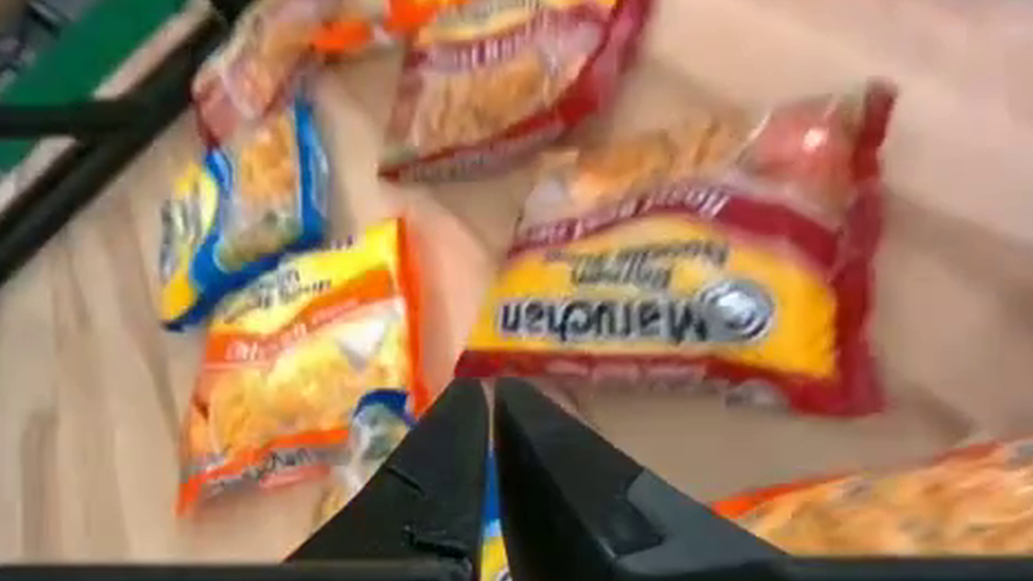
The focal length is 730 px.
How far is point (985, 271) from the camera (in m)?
0.216
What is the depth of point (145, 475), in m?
0.380
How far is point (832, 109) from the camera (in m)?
0.232
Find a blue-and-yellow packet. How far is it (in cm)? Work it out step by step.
Position in the image: (247, 207)
Edge pixels: (161, 263), (325, 156)
Span in pixels = √((325 − 161)² + (263 − 156)²) = 196 px
Physical span ≈ 11.1 cm
Depth = focal length × physical span ÷ span in pixels = 730 × 11.1 ÷ 196 = 41.3 cm
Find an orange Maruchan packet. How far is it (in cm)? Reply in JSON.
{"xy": [311, 344], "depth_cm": 31.7}
